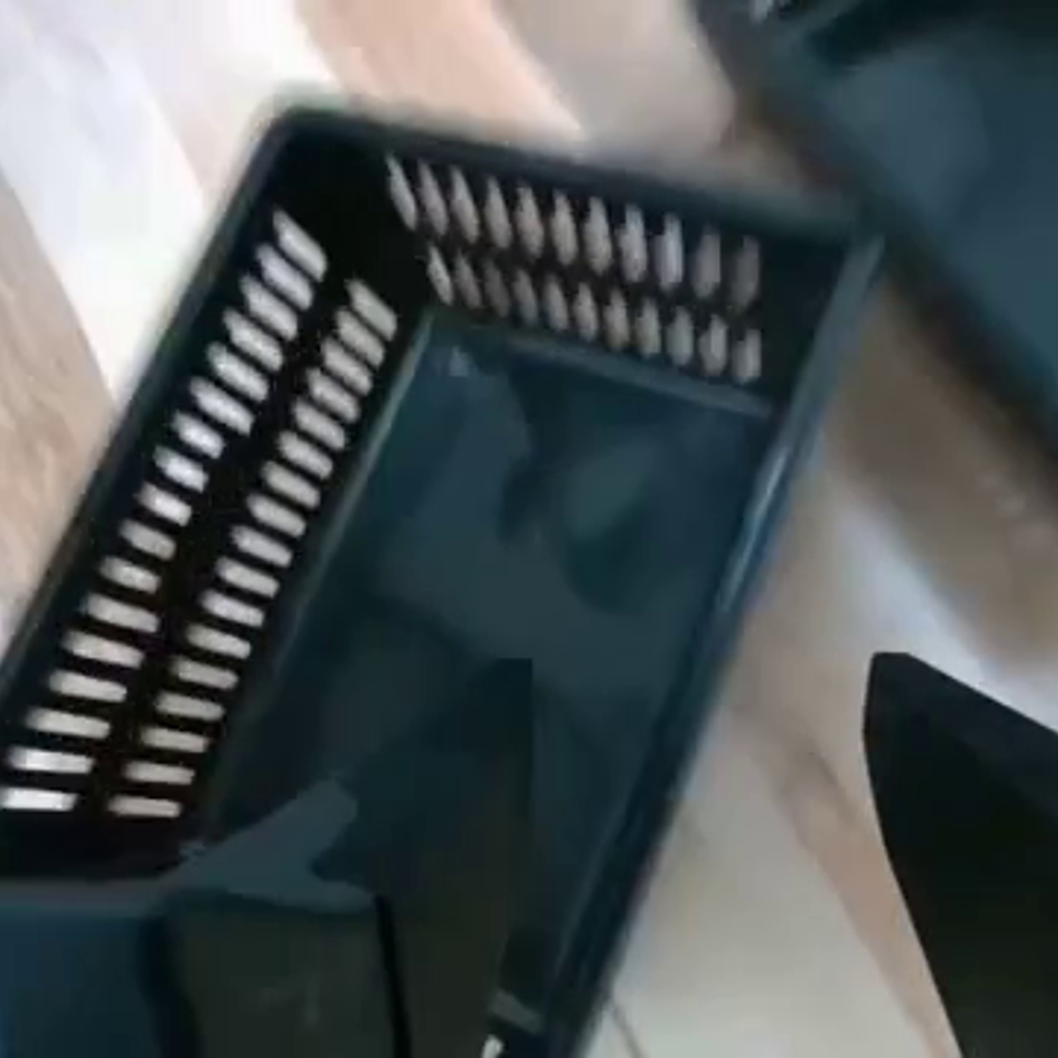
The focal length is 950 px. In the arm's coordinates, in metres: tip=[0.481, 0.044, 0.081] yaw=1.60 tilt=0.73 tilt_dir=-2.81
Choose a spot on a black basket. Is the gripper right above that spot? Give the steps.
Black basket: at (462, 439)
Where the gripper would land: (777, 764)
Offset right in the image ~ -0.070 m
Offset up in the image ~ 0.077 m
Image right, in the arm's axes = (cos(yaw), sin(yaw)) = (cos(1.60), sin(1.60)) = (-0.029, 1.000)
Image up, in the arm's axes = (-sin(yaw), cos(yaw)) = (-1.000, -0.029)
Move = offset right * image right + offset up * image up = -0.070 * (-0.029, 1.000) + 0.077 * (-1.000, -0.029) = (-0.075, -0.072) m
Goal = tip + move = (0.481, 0.044) + (-0.075, -0.072) = (0.406, -0.028) m
Distance to move = sqrt((-0.075)**2 + (-0.072)**2) = 0.104 m
Lined up (within 0.02 m)? 0.104 >= 0.02, so no
